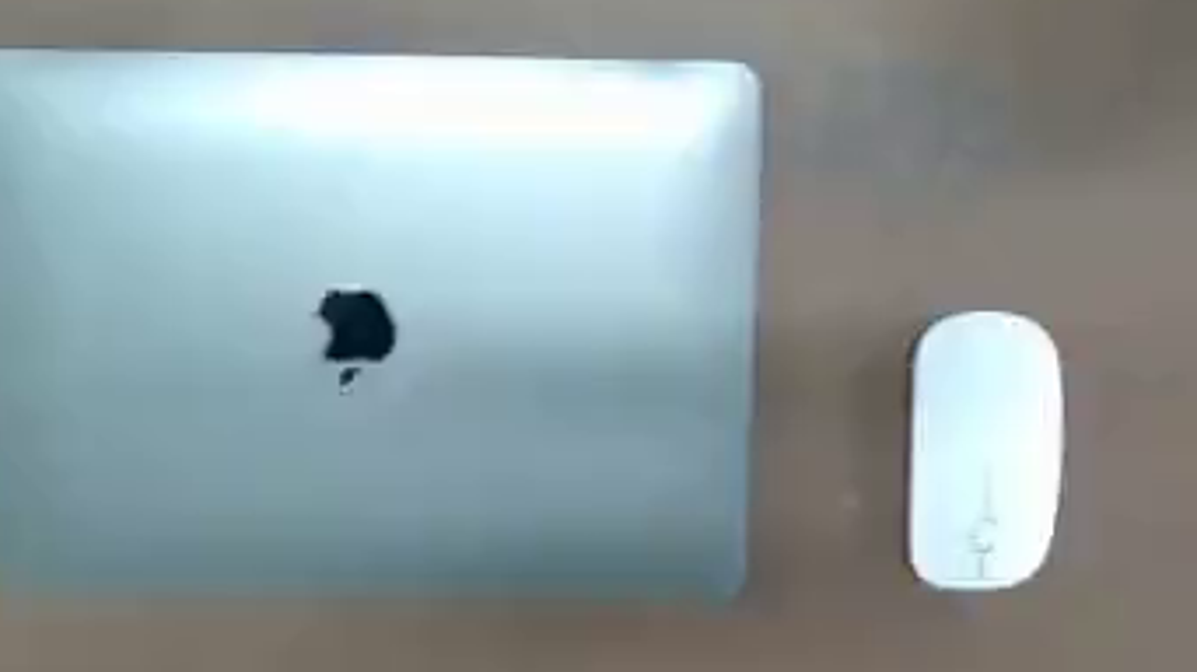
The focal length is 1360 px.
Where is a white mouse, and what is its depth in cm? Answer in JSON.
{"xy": [985, 453], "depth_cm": 53.3}
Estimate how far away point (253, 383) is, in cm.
52.3
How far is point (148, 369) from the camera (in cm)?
52.1
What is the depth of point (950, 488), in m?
0.534
